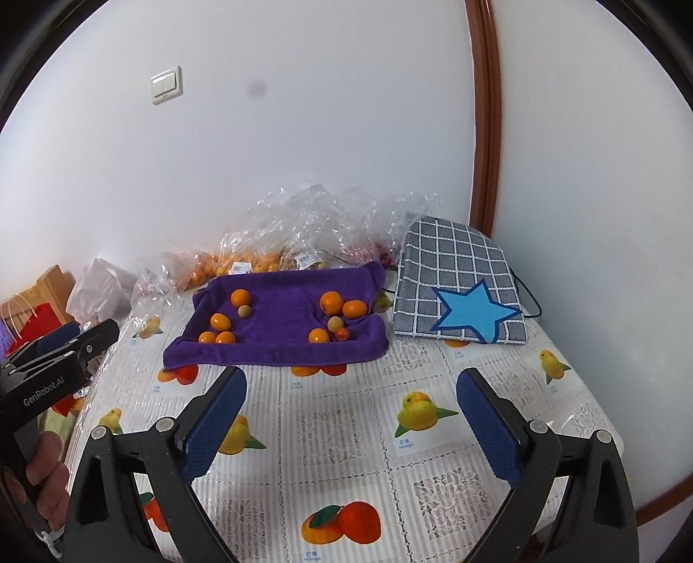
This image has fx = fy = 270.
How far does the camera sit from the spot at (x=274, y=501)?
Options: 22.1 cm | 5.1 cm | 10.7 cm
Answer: 22.1 cm
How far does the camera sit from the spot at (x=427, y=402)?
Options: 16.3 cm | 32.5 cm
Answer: 32.5 cm
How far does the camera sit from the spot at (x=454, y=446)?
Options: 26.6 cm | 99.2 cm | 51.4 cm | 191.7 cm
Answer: 26.6 cm
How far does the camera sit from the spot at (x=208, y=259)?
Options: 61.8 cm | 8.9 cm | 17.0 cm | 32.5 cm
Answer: 61.8 cm
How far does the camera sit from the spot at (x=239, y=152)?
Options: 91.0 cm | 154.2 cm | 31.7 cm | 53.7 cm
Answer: 53.7 cm
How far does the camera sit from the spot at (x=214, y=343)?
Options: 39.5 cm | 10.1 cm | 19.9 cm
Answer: 39.5 cm
